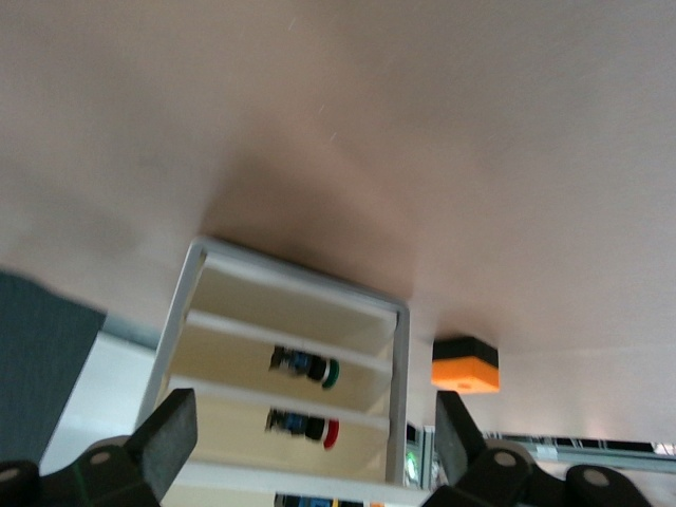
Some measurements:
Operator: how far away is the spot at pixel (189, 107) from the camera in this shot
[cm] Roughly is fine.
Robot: 29 cm
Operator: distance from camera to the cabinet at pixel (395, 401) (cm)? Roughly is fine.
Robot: 48 cm
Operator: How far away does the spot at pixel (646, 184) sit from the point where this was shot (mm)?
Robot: 290 mm
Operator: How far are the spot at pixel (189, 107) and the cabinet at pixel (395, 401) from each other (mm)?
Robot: 380 mm
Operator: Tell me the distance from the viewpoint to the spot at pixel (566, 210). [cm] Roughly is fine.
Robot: 33 cm
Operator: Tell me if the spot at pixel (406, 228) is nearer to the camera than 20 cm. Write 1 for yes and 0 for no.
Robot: 0
